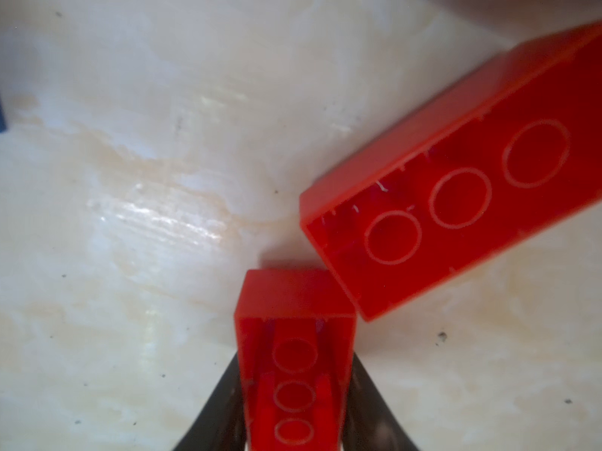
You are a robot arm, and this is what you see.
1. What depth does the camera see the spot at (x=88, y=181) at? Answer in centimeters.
Its depth is about 7.4 centimetres.
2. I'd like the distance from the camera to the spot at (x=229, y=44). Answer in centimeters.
The depth is 6.2 centimetres.
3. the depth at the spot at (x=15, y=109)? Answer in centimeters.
Estimated at 6.6 centimetres.
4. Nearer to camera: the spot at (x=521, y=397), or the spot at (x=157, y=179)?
Looks like the spot at (x=157, y=179).
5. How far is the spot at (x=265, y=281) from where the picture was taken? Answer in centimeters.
Depth: 7.7 centimetres.
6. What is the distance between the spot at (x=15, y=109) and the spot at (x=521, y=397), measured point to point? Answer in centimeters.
Looks like 20.7 centimetres.
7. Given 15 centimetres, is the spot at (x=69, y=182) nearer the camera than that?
yep
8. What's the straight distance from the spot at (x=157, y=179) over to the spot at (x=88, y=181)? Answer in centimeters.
Somewhere around 2.1 centimetres.
